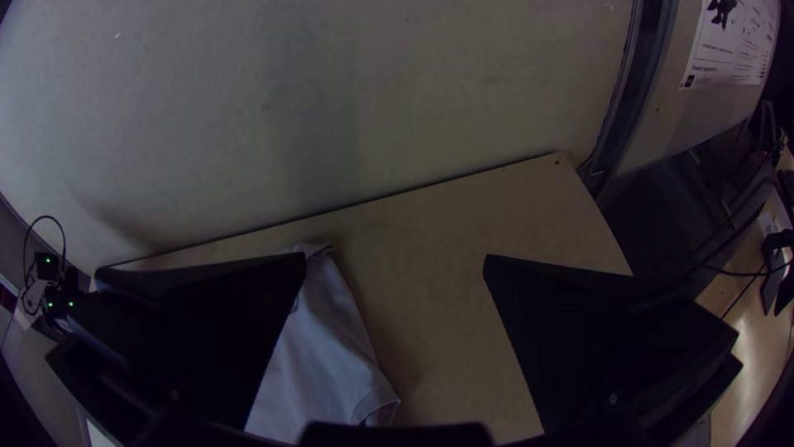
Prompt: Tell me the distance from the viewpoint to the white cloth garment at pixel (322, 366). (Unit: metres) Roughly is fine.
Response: 0.28

